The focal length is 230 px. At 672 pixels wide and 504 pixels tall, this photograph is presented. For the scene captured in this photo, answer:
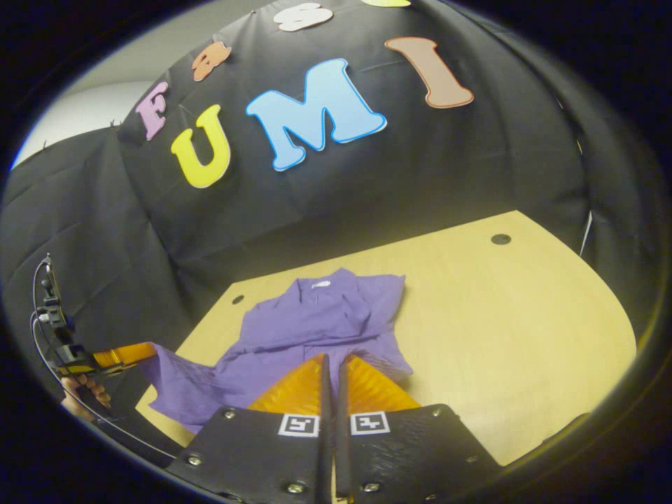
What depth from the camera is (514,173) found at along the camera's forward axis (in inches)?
17.93

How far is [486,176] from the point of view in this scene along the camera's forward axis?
0.494 m

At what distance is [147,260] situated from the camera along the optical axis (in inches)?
32.16

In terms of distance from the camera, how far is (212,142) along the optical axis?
600 mm

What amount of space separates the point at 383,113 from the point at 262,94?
35.9 cm

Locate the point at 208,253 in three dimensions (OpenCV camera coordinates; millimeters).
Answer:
(-530, 2, 830)

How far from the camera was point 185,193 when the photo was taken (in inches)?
28.20

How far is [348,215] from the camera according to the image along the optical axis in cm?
63.6

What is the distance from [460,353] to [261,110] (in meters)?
0.789

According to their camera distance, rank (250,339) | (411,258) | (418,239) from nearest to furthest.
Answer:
(250,339)
(411,258)
(418,239)

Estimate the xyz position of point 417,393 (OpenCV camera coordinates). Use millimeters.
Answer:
(108, 207, 226)

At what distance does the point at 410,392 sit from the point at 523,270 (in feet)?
1.079

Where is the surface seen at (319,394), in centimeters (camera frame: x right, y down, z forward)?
(-0.7, 7.7, 8.7)

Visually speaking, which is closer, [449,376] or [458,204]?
[449,376]

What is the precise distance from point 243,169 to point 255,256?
14.13 inches

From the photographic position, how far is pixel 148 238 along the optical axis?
0.808 m

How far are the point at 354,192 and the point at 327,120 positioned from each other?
23.7 centimetres

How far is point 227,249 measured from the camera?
80.1 centimetres

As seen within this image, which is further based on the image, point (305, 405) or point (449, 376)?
point (449, 376)

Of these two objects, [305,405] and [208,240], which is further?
[208,240]

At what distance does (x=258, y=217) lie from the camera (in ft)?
2.311

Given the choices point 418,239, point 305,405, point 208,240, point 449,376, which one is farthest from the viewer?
point 208,240

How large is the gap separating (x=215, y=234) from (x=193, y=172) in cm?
29.2
